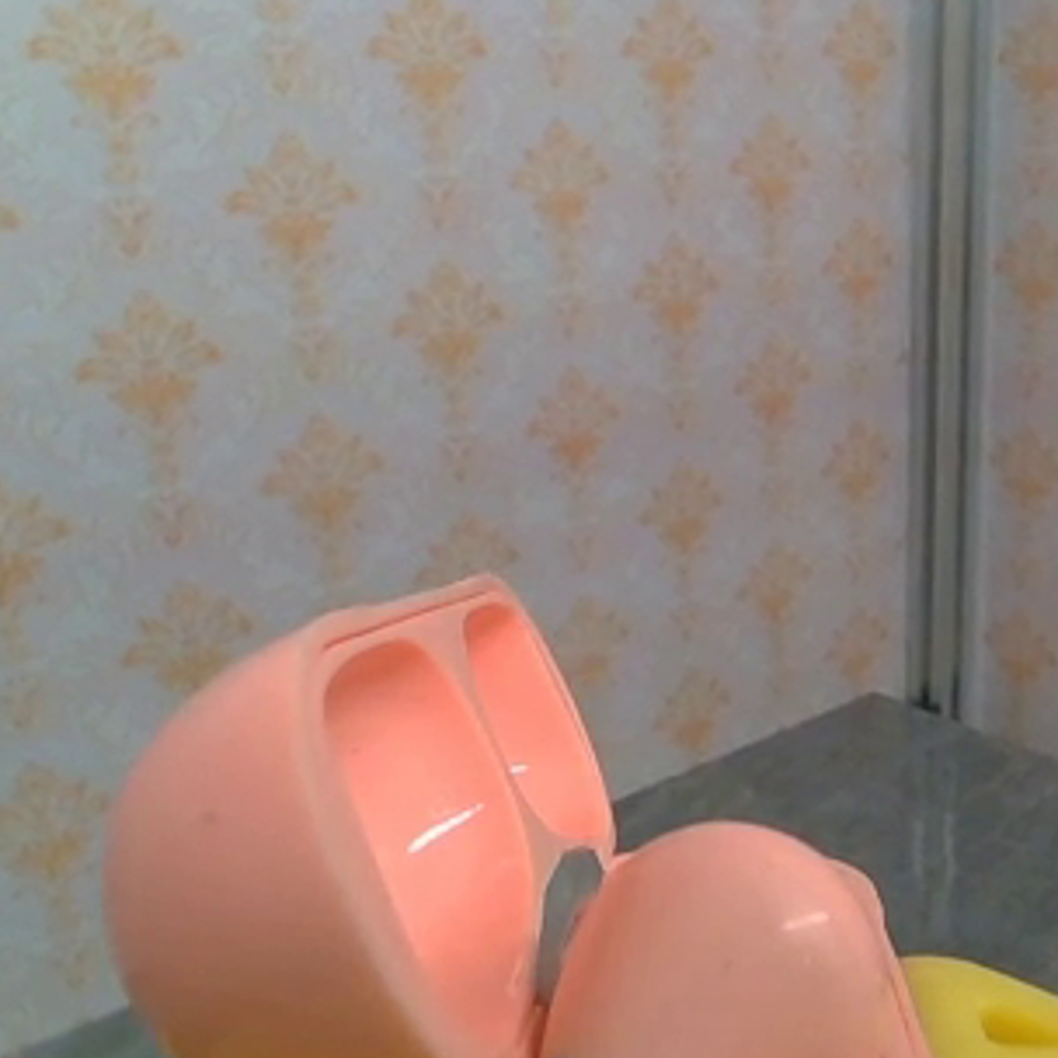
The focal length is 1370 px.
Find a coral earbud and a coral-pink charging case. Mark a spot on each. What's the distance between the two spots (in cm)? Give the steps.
Coral earbud: pixel (718, 1028), depth ≈ 5.8 cm
Coral-pink charging case: pixel (346, 823), depth ≈ 5.5 cm
Difference across the image ≈ 1.8 cm
Depth difference = 5.8 − 5.5 = 0.3 cm
Distance = √(difference across the image² + depth difference²) = √(1.8² + 0.3²) = 1.8 cm
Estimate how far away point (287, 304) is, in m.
0.602
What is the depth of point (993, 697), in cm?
92.5
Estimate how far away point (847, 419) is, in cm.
85.4
